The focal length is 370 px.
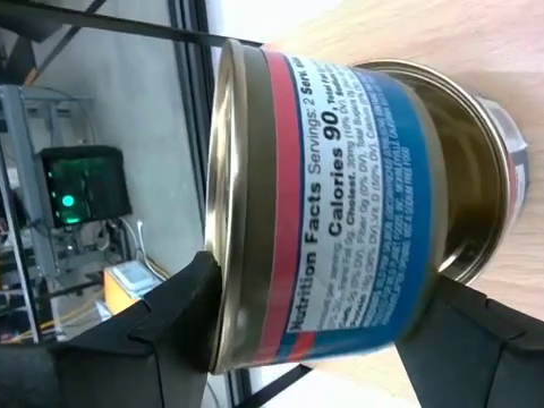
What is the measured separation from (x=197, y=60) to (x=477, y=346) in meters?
0.308

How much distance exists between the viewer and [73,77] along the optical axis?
2.905 meters

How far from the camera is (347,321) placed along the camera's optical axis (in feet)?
0.252

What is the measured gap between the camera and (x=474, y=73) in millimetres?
145

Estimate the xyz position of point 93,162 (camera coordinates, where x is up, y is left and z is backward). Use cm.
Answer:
(26.4, 114.2, -232.0)

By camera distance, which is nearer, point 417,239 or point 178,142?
point 417,239

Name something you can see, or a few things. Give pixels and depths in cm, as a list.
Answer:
- gold-rimmed tin (354, 204): 7.1 cm

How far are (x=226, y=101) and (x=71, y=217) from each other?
2538mm

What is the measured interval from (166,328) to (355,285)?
0.037 meters

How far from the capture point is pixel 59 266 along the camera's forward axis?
2467mm

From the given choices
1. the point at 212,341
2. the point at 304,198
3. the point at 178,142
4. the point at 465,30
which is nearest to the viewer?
the point at 304,198

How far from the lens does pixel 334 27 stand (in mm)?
184

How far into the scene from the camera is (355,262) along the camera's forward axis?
72 mm

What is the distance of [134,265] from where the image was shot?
7.779 ft

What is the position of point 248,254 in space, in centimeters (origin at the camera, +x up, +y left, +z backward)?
(-0.9, 0.4, -6.8)

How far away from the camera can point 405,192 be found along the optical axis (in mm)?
74

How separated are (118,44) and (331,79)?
8.469ft

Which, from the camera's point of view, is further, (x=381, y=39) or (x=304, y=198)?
(x=381, y=39)
